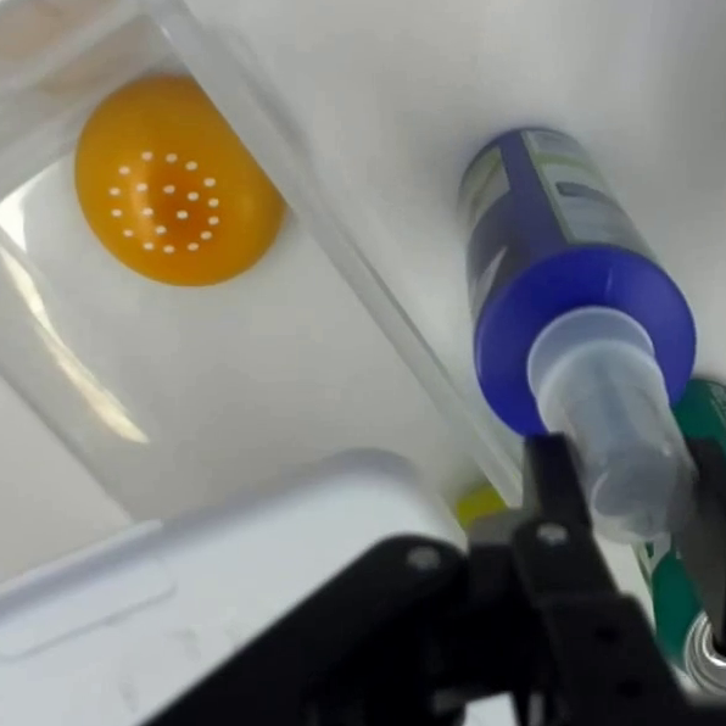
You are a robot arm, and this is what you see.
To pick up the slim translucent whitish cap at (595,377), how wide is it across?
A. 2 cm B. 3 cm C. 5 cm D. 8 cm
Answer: A
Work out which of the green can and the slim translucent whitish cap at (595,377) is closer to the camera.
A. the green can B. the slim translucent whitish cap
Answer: B
